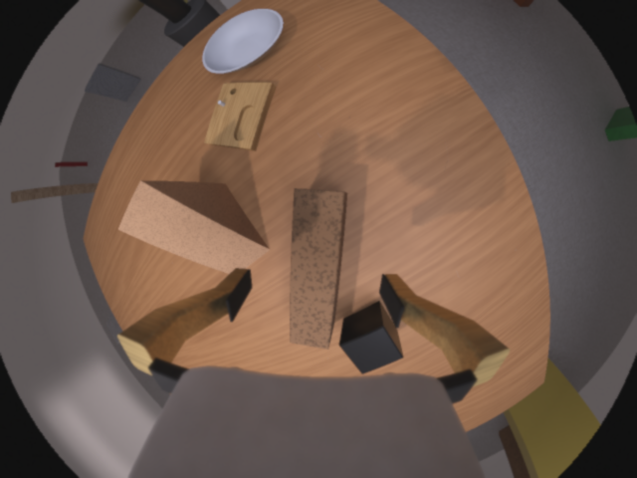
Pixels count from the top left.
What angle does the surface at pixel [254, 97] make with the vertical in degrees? 90
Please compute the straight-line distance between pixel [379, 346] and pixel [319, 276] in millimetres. 79
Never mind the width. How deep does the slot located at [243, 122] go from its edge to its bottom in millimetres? 6
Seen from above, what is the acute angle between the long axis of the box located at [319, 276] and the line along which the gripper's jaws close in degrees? 88
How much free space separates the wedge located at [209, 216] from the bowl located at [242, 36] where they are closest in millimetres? 119
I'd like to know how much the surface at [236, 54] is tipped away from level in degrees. 0
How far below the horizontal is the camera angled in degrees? 75
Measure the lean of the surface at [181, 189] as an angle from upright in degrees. 0
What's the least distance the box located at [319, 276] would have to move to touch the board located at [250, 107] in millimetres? 68
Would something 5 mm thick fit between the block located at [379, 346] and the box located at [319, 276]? Yes.
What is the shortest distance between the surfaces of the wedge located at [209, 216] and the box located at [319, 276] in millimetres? 36
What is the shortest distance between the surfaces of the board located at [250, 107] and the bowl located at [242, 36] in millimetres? 12
